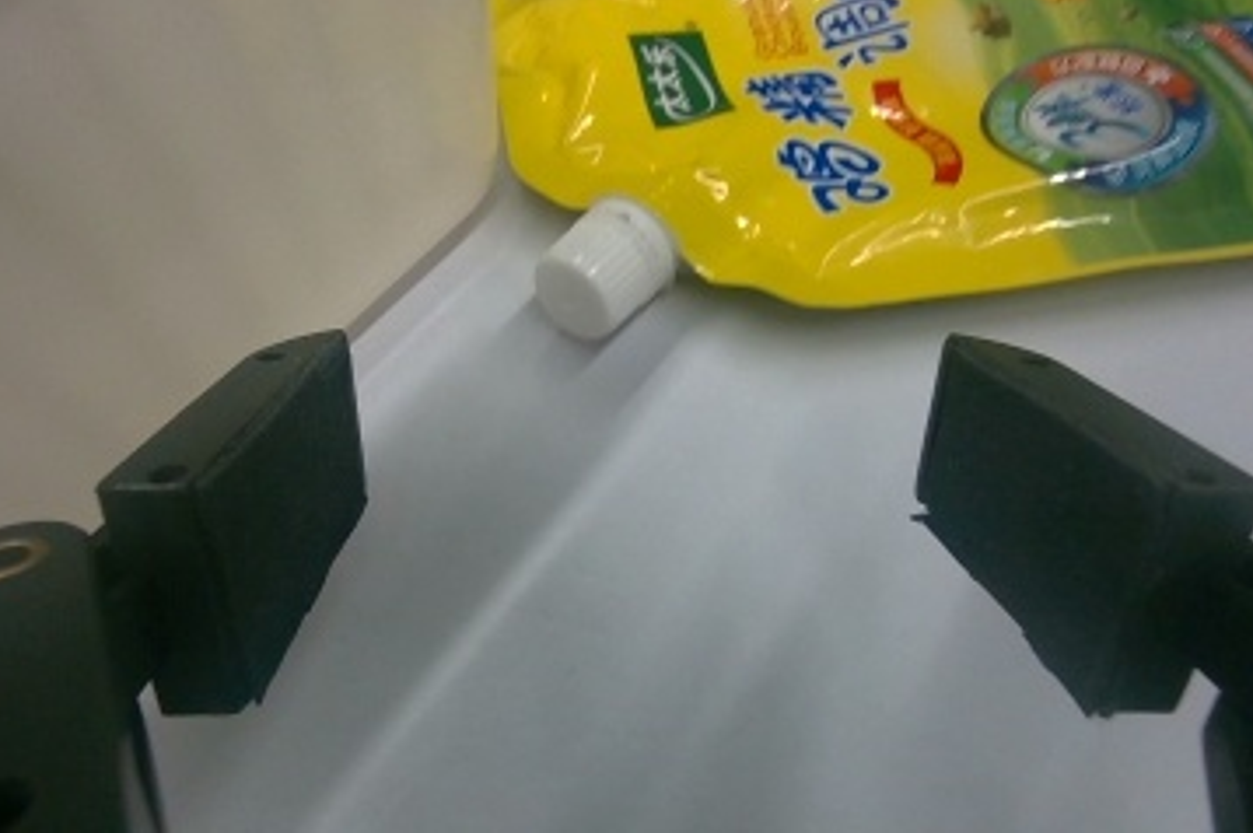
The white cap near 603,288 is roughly 28 mm across.
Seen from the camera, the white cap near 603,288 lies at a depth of 140 mm.
